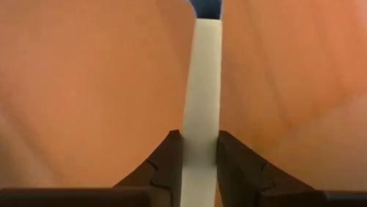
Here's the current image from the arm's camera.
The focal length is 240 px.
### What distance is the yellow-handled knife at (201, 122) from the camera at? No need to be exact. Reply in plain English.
I'd say 10 cm.

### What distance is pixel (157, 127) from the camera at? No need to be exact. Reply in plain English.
I'd say 16 cm.

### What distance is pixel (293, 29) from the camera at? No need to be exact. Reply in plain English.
I'd say 15 cm.

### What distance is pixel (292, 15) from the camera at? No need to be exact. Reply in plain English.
I'd say 15 cm.

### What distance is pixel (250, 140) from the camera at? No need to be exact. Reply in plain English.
I'd say 17 cm.

